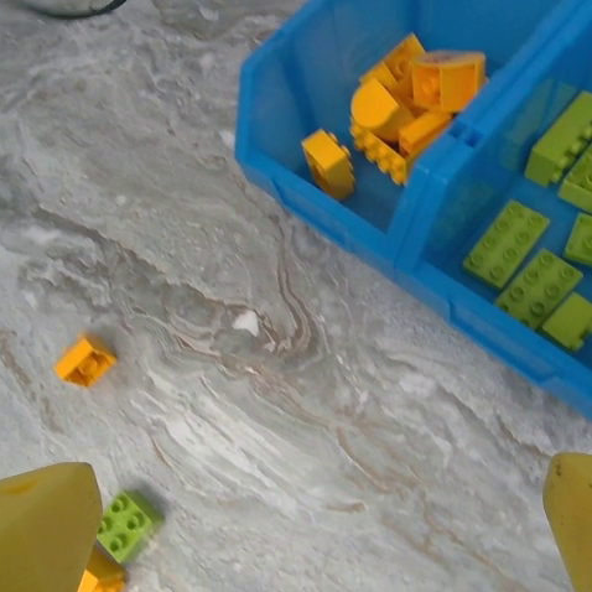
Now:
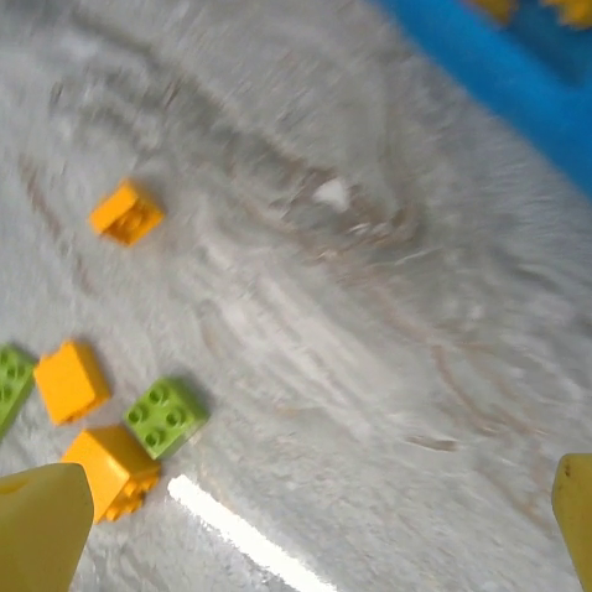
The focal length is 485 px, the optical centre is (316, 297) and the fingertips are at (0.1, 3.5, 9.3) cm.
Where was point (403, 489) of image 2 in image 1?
[327, 551]
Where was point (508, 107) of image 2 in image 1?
[356, 248]
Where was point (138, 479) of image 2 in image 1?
[105, 584]
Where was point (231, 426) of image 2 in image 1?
[183, 524]
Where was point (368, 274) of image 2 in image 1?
[279, 380]
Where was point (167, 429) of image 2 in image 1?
[128, 533]
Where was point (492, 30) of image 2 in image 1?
[332, 203]
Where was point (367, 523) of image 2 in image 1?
[303, 587]
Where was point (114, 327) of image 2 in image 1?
[79, 456]
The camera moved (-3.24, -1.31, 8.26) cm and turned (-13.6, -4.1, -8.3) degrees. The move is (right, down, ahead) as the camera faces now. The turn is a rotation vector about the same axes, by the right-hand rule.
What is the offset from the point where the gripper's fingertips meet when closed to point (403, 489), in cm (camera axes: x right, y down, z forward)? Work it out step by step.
Same point in image 1: (327, 551)
Lens distortion: small
Without the rotation = (327, 551) rotated by (13.6, 4.1, 8.3) degrees = (334, 420)
Parallax in x = 334 - 403 = -69 px
Pixels from centre = 334 - 316 = 18 px
Depth = (focal length * move right - pixels from centre * move ahead) / parallax = (485 * (-3.24) - 18 * 8.26) / (-69) = (-1571.4 - 148.68) / (-69) = -1720.08 / (-69) = 24.9 cm
Right of the camera = (x - centre x) * depth / focal length = (403 - 316) * 24.9 / 485 = 4.5 cm
Down from the camera = (y - centre y) * depth / focal length = (489 - 297) * 24.9 / 485 = 9.9 cm
Offset = (right, down, depth) - fingertips = (4.5, 9.9, 24.9) - (0.1, 3.5, 9.3) = (4.4, 6.4, 15.6) cm
Is that point where the fingertips would close? no
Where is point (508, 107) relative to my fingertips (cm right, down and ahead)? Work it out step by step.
Same point in image 1: (356, 248)
Lens distortion: small
Without the rotation = (356, 248) rotated by (13.6, 4.1, 8.3) degrees = (410, 135)
Parallax in x = 410 - 508 = -98 px
Pixels from centre = 410 - 316 = 94 px
Depth = (focal length * move right - pixels from centre * move ahead) / parallax = (485 * (-3.24) - 94 * 8.26) / (-98) = (-1571.4 - 776.44) / (-98) = -2347.84 / (-98) = 24.0 cm
Right of the camera = (x - centre x) * depth / focal length = (508 - 316) * 24.0 / 485 = 9.5 cm
Down from the camera = (y - centre y) * depth / focal length = (107 - 297) * 24.0 / 485 = -9.4 cm
Offset = (right, down, depth) - fingertips = (9.5, -9.4, 24.0) - (0.1, 3.5, 9.3) = (9.4, -12.9, 14.7) cm
Is that point where the fingertips would close? no
